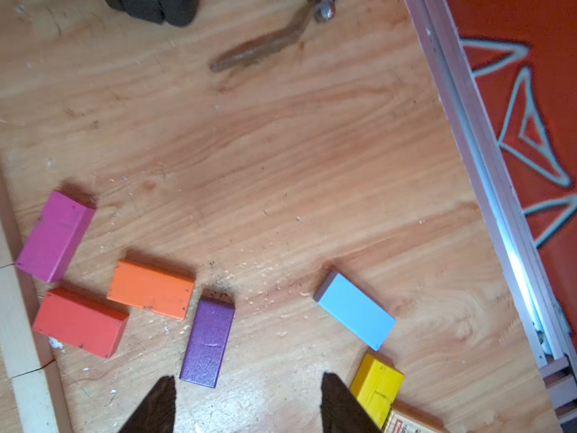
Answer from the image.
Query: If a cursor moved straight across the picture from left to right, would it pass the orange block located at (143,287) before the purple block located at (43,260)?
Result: no
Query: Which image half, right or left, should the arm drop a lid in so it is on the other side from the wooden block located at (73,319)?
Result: right
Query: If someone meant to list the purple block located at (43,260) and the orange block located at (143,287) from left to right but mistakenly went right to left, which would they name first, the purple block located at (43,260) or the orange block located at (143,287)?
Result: the orange block
